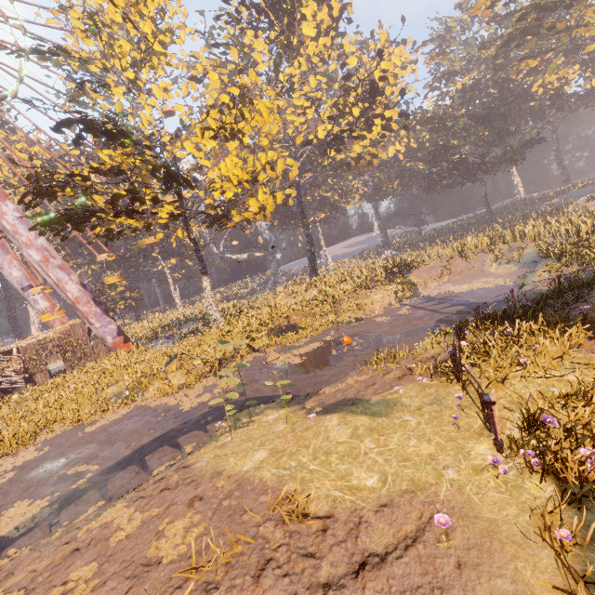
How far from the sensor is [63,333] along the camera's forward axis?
21984mm

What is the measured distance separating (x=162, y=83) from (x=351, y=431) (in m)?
18.2

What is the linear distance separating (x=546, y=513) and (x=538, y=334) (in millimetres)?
4558

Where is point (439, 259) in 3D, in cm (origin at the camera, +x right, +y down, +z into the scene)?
(1128, -300, 2367)

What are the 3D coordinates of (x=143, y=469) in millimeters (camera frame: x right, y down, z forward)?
(-3931, 4407, 7602)

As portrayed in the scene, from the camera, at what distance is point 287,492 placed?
4.63 metres

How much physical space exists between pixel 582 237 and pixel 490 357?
13.6 meters

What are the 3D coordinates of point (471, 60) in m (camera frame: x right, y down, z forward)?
(30.19, -40.98, 51.53)

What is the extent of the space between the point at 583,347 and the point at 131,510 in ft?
30.3

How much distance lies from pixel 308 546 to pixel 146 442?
717cm

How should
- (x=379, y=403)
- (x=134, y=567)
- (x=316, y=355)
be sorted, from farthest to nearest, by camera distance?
(x=316, y=355), (x=379, y=403), (x=134, y=567)

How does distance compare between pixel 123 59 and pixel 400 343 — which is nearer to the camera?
pixel 400 343

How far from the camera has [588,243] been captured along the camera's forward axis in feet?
44.2

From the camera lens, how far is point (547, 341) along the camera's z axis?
18.9 feet

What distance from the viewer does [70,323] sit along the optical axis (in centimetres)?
2273

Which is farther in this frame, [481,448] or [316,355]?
[316,355]

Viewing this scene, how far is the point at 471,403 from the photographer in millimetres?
5684

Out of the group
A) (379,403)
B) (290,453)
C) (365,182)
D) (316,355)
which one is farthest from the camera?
(365,182)

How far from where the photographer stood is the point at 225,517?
4.67 meters

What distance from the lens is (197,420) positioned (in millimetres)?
9719

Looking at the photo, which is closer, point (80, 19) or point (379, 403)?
point (379, 403)

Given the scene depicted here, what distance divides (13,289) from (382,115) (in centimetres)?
8733

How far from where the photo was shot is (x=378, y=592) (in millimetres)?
3115
